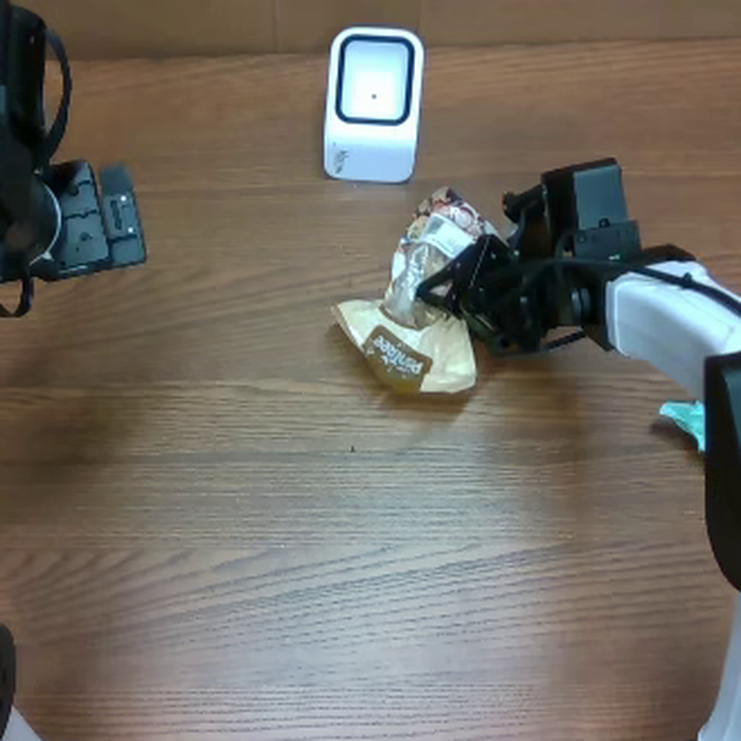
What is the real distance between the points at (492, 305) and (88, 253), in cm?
37.2
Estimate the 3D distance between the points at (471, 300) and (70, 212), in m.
0.358
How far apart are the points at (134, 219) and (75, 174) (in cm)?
4.7
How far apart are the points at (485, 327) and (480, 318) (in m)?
0.018
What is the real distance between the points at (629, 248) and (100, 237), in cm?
39.8
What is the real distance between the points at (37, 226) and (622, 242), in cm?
44.0
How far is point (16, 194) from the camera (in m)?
0.506
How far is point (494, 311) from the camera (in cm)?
87.3
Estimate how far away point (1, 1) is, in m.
0.530
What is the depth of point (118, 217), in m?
0.669
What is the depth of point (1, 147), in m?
0.481
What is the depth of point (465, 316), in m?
0.886
